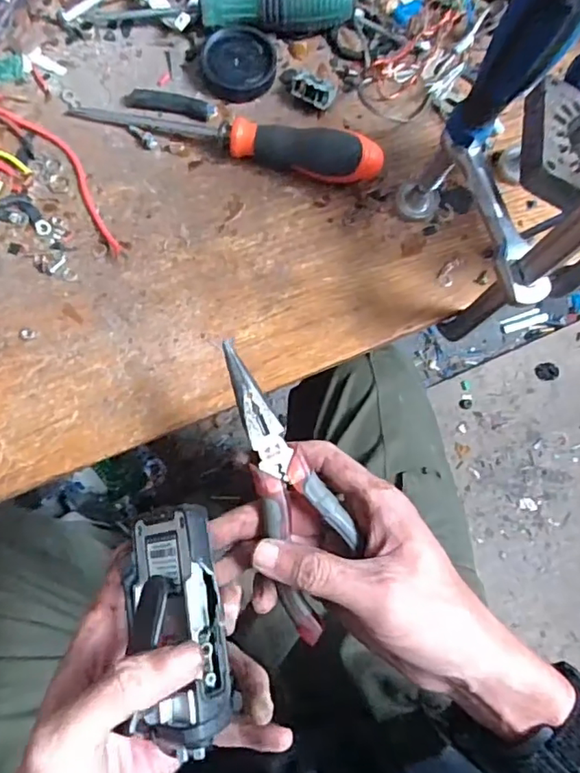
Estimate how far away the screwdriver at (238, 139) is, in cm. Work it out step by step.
Edge pixels: (65, 113), (385, 159)
Physical span parallel to the image plane: about 21.5 cm
Span in pixels = sqrt((385 - 65)^2 + (159 - 113)^2) = 323 px
Focal length: about 550 px
Distance = focal length * physical span / span in pixels = 550 * 21.5 / 323 = 36.6 cm
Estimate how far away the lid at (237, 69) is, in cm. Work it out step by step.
Edge pixels: (199, 64), (277, 64)
Physical span parallel to the image plane: about 5.5 cm
Span in pixels = 277 - 199 = 78 px
Distance = focal length * physical span / span in pixels = 550 * 5.5 / 78 = 38.8 cm
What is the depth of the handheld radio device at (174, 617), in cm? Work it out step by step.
Edge pixels: (187, 505), (182, 763)
Physical span parallel to the image plane: about 11.7 cm
Span in pixels = sqrt((187 - 182)^2 + (763 - 505)^2) = 258 px
Distance = focal length * physical span / span in pixels = 550 * 11.7 / 258 = 24.9 cm
